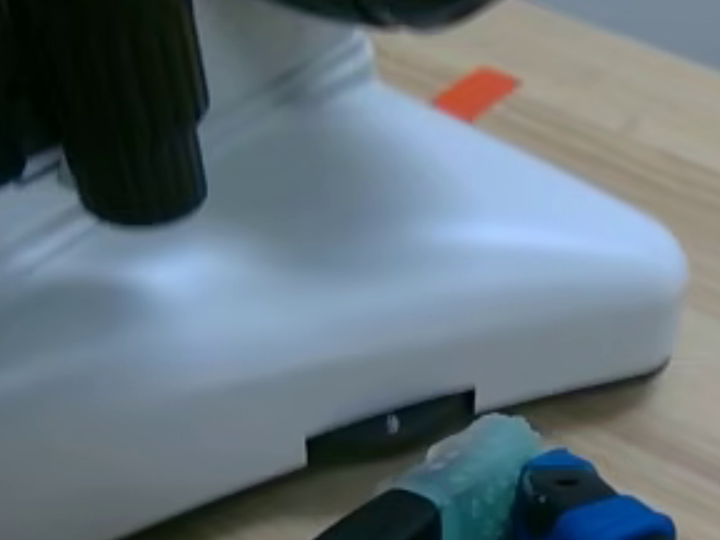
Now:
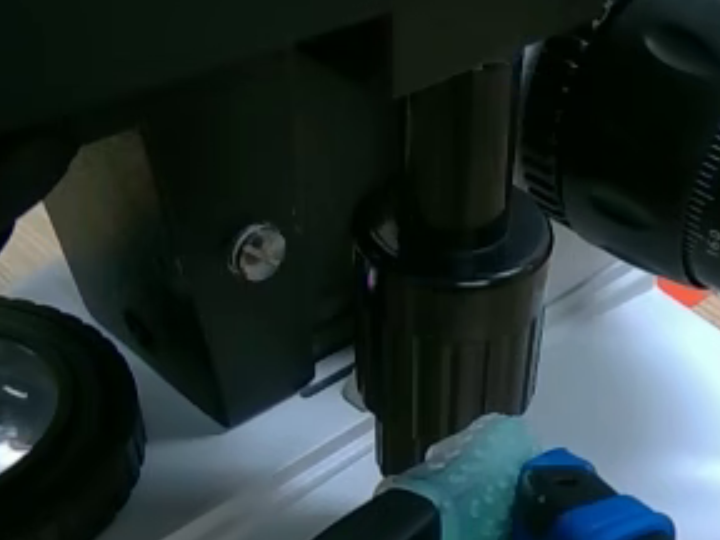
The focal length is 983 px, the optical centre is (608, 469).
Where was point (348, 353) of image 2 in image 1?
[56, 147]
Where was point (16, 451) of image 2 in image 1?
out of view
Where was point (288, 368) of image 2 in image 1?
out of view
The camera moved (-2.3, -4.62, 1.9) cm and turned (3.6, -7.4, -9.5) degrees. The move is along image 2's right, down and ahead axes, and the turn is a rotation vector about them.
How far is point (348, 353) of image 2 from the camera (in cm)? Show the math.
Same point in image 1: (56, 147)
Lens distortion: too large to triangulate
Depth ≈ 19.8 cm
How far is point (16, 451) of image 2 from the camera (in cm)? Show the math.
Same point in image 1: out of view, so can't triangulate
Depth ≈ 15.8 cm
